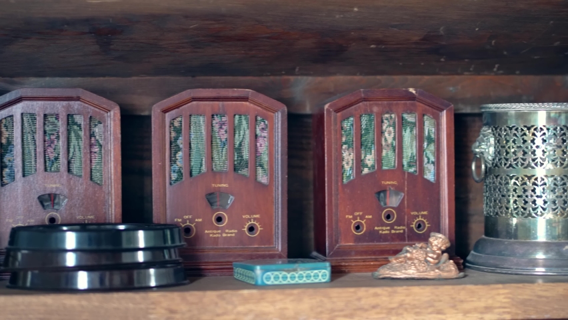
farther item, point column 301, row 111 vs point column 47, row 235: Point column 301, row 111
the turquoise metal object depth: 1.19 metres
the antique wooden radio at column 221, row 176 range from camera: 1.29 metres
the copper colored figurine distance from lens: 1.24 metres
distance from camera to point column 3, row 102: 1.27 metres
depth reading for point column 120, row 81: 1.39 metres
